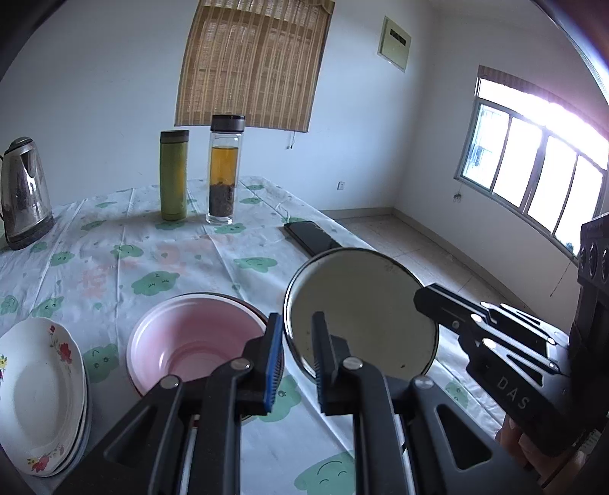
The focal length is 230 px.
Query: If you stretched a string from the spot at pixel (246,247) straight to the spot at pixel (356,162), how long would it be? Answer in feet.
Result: Measured point to point, the spot at pixel (246,247) and the spot at pixel (356,162) are 7.9 feet apart.
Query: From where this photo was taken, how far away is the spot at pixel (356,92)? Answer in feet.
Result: The depth of the spot at pixel (356,92) is 6.1 feet.
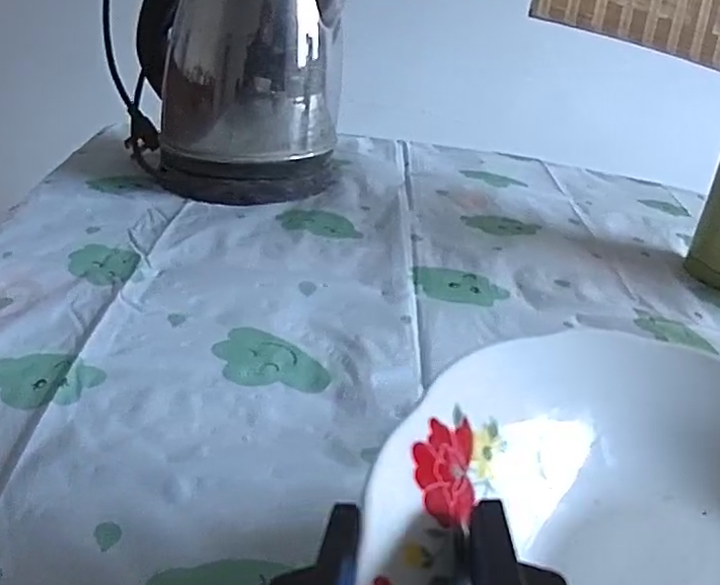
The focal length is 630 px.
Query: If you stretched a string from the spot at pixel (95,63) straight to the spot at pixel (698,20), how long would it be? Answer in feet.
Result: Measured point to point, the spot at pixel (95,63) and the spot at pixel (698,20) are 5.9 feet apart.
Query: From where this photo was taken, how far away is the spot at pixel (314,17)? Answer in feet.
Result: The depth of the spot at pixel (314,17) is 1.5 feet.
